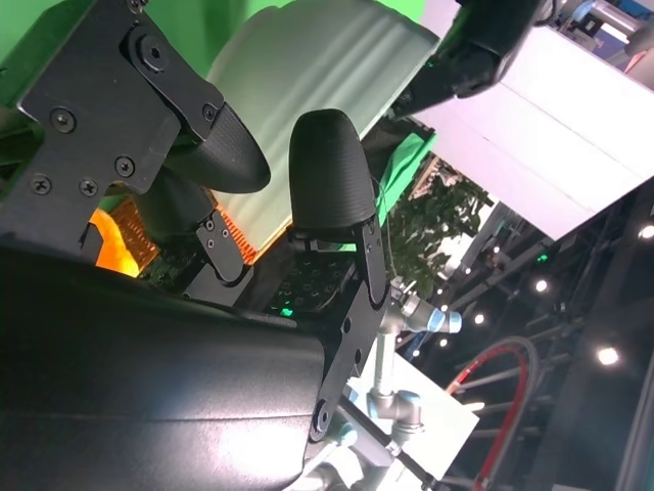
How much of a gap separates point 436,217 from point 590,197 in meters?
1.96

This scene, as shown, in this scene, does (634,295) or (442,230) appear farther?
(442,230)

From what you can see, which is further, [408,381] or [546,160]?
[546,160]

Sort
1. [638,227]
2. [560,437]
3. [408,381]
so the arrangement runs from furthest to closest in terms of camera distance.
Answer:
[638,227], [560,437], [408,381]

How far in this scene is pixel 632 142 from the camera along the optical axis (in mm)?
2092

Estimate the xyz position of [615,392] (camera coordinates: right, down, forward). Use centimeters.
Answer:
(227.9, 118.9, 315.8)

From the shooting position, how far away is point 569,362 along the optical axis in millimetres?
4068

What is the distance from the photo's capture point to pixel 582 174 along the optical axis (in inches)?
92.79

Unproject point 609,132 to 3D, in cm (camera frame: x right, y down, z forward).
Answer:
(150.2, -60.8, 212.8)

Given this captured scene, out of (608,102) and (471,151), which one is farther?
(471,151)

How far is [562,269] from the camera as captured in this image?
198.36 inches

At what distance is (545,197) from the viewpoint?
2618mm

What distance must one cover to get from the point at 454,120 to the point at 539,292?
3407 millimetres

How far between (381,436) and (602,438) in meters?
3.03

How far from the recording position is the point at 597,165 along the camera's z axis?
227.2 cm

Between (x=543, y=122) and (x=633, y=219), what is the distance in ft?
9.62

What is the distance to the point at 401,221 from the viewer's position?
446.2cm

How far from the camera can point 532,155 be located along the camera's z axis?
2.48 metres

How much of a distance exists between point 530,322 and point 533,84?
3.67 m

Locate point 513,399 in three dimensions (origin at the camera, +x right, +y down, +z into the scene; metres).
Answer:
(2.126, 1.819, 4.626)

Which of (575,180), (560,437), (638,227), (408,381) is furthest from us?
(638,227)

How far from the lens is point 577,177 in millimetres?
2393

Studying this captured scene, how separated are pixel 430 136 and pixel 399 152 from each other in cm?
15.5
